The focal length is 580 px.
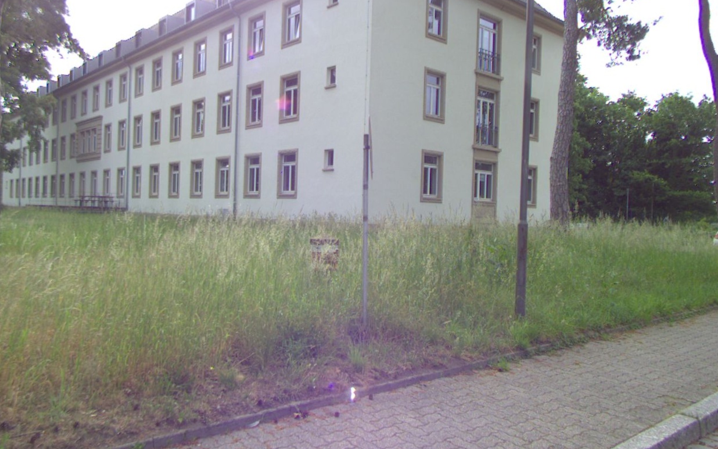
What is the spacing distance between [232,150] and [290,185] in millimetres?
5286

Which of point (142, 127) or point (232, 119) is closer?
point (232, 119)

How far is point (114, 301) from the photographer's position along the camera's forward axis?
5012 millimetres

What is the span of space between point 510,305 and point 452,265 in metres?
0.78

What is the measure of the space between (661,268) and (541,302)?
184 inches

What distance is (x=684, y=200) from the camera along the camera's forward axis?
232ft

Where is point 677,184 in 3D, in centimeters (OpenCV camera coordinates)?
(3617, -447, 7119)

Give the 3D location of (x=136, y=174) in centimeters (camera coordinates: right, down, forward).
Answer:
(-1598, -348, 3990)

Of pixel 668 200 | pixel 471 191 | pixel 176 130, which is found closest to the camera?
pixel 471 191

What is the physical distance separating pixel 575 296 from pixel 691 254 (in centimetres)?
585

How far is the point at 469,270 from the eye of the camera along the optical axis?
23.5 feet

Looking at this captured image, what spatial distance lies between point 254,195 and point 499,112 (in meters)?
13.0

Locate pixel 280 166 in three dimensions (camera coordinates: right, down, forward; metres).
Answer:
(-3.84, -2.67, 27.54)

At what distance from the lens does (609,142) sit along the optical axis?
83295 millimetres

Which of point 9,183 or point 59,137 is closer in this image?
point 59,137

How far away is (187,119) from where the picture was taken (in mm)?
34140

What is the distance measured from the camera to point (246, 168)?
97.3 ft

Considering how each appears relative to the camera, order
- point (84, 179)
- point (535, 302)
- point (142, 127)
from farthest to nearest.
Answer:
point (84, 179)
point (142, 127)
point (535, 302)

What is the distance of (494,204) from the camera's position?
29.8m

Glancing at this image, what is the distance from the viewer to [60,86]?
166ft

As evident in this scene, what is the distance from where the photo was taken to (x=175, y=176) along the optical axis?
35.5 metres

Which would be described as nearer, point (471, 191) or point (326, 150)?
point (326, 150)

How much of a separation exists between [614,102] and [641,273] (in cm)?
7802
